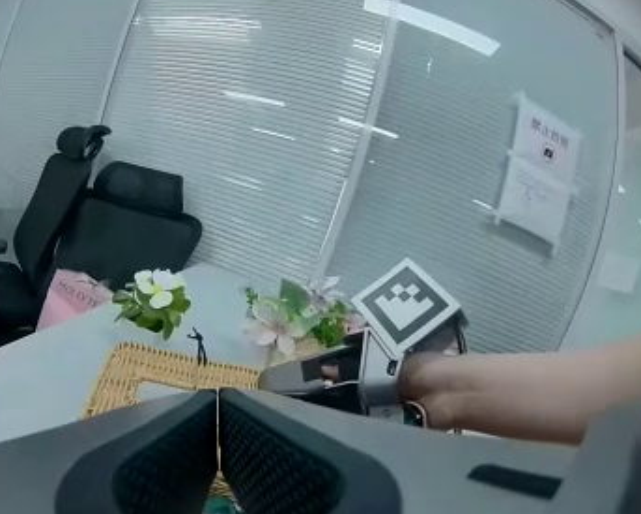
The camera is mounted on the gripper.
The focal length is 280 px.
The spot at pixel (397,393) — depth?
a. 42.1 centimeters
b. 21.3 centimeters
b
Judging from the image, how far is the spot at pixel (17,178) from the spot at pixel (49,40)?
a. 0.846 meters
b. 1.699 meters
a
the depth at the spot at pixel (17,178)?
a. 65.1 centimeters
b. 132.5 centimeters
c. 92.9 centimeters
c
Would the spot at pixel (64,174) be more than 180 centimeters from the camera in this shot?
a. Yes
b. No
b
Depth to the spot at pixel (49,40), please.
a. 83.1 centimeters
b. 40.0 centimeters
a
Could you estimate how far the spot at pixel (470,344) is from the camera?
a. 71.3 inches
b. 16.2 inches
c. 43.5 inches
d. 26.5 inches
c
